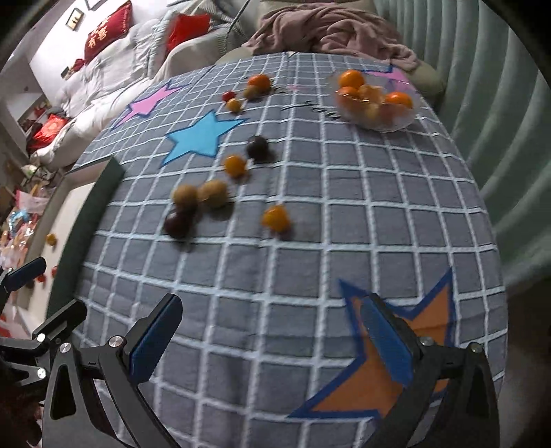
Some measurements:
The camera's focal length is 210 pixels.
<question>What's the distance to the grey checked tablecloth at (309, 214) from the camera position? Measure in centimetres. Format: JSON</question>
<answer>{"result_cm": 17.2}</answer>
<question>How far does the dark plum at (179, 223) sit from the grey checked tablecloth at (309, 214)? Measure in centimetres. Format: JSON</question>
<answer>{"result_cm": 10.9}</answer>
<question>What's the distance from my viewpoint to the spot at (385, 91)? Measure in centimetres. Format: JSON</question>
<answer>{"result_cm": 21.4}</answer>
<question>Which is the more faraway one, the spot at (95, 183) or the dark plum at (179, 223)? Format: JSON</question>
<answer>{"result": "spot at (95, 183)"}</answer>
<question>Depth reading at the spot at (265, 301)? Measure in centimetres. Format: JSON</question>
<answer>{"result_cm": 14.4}</answer>
<question>Is the spot at (195, 221) set back farther from the camera than the spot at (311, 317)? Format: JSON</question>
<answer>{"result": true}</answer>
<question>Distance of the spot at (311, 317) relative to the spot at (195, 221)? Measure in centimetres. Format: JSON</question>
<answer>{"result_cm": 12.9}</answer>
<question>How far away does the spot at (398, 178) sit from the point where this was shot? Measure in centimetres. Format: JSON</question>
<answer>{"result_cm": 17.8}</answer>
